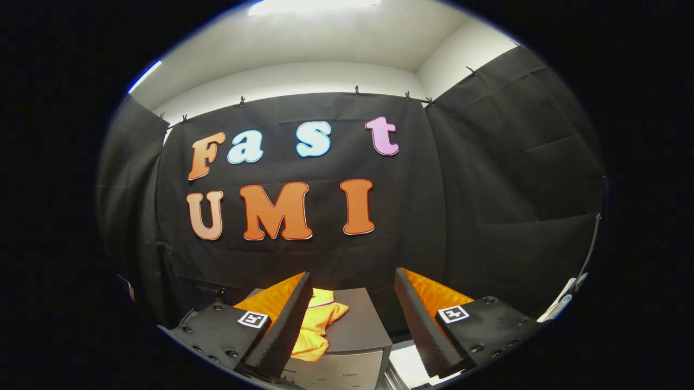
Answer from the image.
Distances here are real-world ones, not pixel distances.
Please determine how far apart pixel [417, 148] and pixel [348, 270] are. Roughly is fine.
From pixel [417, 148] to pixel [348, 270] it is 89 centimeters.
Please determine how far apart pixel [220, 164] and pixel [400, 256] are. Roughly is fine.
From pixel [220, 164] to pixel [400, 256] it is 120 centimeters.
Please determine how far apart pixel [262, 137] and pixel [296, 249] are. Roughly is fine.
From pixel [262, 137] to pixel [296, 249] it is 75 centimeters.
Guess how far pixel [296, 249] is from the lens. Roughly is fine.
The camera is separated from pixel [296, 249] by 83 centimeters.
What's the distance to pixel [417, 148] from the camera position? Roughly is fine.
Pixel [417, 148] has a depth from the camera of 99 centimeters.
